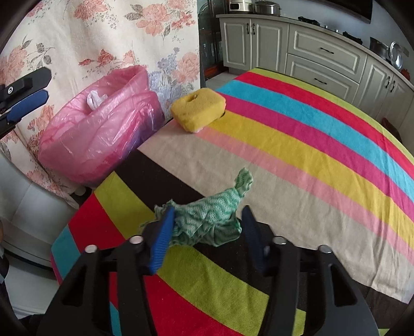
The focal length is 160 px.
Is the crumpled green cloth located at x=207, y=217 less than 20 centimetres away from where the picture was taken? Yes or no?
yes
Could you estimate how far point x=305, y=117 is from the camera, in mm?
209 millimetres or so.
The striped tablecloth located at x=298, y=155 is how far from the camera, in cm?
That's 17.0 centimetres.
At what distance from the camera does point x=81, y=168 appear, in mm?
Roughly 170 millimetres.
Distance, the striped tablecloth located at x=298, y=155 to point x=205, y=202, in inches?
Around 5.2 inches.
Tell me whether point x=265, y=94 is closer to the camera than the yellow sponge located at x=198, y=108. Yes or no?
no
